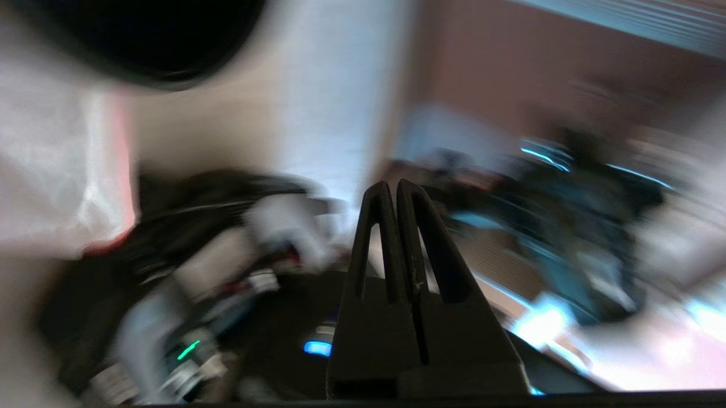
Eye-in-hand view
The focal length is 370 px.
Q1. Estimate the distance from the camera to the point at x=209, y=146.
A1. 0.749 m

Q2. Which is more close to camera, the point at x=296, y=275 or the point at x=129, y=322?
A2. the point at x=129, y=322

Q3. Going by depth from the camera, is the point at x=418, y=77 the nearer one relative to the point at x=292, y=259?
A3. no

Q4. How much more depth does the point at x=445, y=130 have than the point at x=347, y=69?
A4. 0.257 m

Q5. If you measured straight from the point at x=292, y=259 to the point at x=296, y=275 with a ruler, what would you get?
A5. 0.041 m

